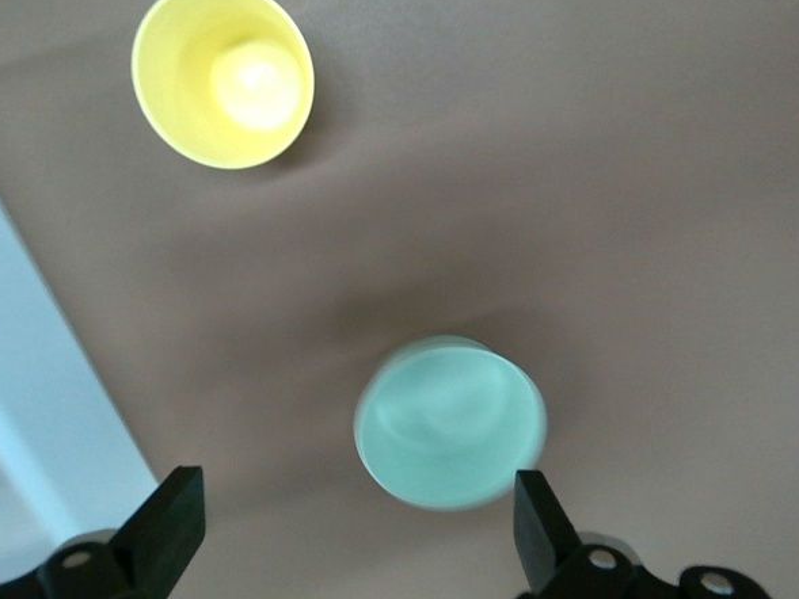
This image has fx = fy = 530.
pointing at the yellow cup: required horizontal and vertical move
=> left by 8.4 centimeters, up by 16.2 centimeters
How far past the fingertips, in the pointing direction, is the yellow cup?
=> 13.8 centimeters
